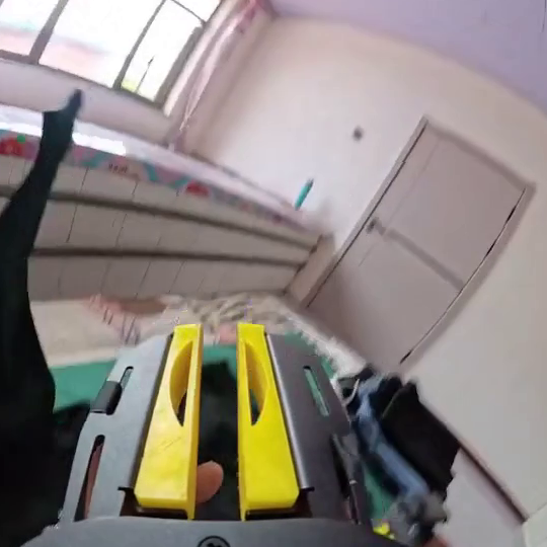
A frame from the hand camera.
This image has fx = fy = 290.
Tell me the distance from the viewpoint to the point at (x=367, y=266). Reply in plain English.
From where the picture was taken, the point at (x=367, y=266) is about 3.00 metres away.

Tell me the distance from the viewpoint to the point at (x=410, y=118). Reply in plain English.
From where the picture was taken, the point at (x=410, y=118) is about 2.80 metres away.

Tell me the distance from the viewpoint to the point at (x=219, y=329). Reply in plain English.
From where the picture was taken, the point at (x=219, y=329) is about 1.02 metres away.

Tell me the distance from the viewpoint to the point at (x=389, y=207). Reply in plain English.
From where the picture was taken, the point at (x=389, y=207) is about 2.89 metres away.

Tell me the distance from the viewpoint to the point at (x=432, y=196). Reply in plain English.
From where the picture was taken, the point at (x=432, y=196) is about 2.69 metres away.

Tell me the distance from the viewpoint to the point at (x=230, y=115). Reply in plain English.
From where the picture was taken, the point at (x=230, y=115) is about 3.75 metres away.

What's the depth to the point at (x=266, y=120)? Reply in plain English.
The image puts the point at (x=266, y=120) at a depth of 3.52 metres.

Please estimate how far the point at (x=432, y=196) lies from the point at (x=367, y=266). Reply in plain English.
The point at (x=432, y=196) and the point at (x=367, y=266) sit about 1.01 metres from each other.

